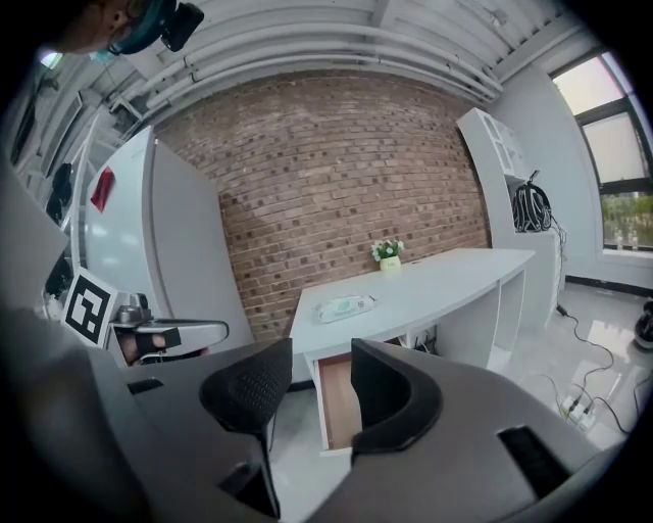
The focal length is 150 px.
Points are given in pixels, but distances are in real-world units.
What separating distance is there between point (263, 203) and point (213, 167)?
1.556 ft

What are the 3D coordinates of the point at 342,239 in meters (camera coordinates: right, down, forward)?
(0.101, -0.136, 0.936)

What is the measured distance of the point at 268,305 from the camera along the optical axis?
919 millimetres

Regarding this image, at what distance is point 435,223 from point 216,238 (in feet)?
4.697

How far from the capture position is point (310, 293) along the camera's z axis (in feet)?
2.654

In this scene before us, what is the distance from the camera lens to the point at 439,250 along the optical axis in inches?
40.11

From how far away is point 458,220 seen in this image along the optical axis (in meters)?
1.026

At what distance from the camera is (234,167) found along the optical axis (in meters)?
0.823

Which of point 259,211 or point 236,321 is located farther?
point 259,211

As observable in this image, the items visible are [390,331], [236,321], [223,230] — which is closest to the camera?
[390,331]

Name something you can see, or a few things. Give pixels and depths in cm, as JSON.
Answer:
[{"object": "drawer", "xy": [336, 403], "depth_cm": 38.2}]

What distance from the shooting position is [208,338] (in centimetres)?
14.4

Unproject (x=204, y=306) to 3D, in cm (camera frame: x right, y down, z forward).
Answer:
(-47.7, 17.8, 50.3)

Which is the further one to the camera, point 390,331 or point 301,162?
point 301,162

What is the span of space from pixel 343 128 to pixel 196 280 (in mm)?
1240

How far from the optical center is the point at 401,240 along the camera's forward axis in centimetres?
97.8

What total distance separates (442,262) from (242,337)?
3.953 ft

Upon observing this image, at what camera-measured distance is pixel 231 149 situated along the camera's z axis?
0.807 metres
